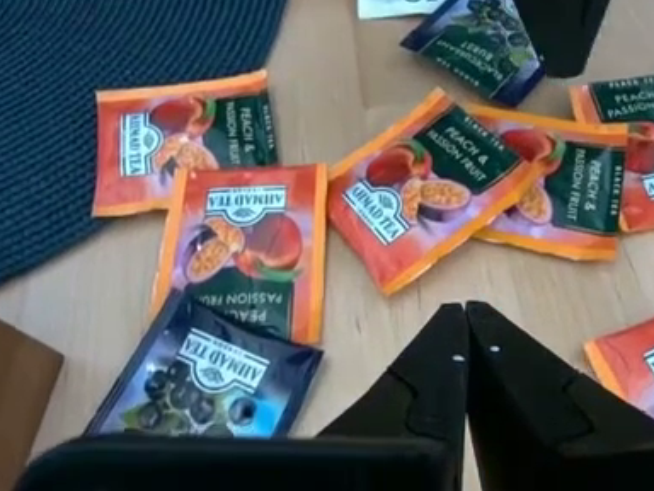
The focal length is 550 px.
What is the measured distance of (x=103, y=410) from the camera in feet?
0.653

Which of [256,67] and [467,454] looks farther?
[256,67]

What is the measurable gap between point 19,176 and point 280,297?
0.442ft

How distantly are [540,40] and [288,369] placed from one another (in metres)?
0.147

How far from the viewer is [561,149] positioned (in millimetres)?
219

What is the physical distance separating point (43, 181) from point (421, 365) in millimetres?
229

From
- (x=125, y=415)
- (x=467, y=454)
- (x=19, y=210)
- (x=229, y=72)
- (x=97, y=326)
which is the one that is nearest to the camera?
(x=467, y=454)

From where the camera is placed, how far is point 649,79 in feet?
0.760

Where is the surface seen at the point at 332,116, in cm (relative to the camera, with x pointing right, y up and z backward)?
(0.3, 5.9, -25.3)

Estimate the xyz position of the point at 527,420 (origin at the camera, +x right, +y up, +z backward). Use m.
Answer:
(0.023, -0.020, -0.060)

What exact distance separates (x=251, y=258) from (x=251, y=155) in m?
0.049

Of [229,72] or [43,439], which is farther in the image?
[229,72]

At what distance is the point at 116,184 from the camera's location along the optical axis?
0.242 metres

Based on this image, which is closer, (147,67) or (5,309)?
(5,309)

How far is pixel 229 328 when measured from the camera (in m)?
0.203

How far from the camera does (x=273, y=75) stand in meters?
0.271

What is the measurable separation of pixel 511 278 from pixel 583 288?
0.087 feet

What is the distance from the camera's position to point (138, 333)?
0.214m

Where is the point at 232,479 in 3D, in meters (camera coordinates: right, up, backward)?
(-0.006, -0.015, -0.036)

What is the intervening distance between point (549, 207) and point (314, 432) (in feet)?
0.398

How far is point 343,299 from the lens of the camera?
208mm

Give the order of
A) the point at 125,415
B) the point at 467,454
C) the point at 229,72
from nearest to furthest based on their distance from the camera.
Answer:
the point at 467,454
the point at 125,415
the point at 229,72

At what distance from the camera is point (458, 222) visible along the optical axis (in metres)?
0.206
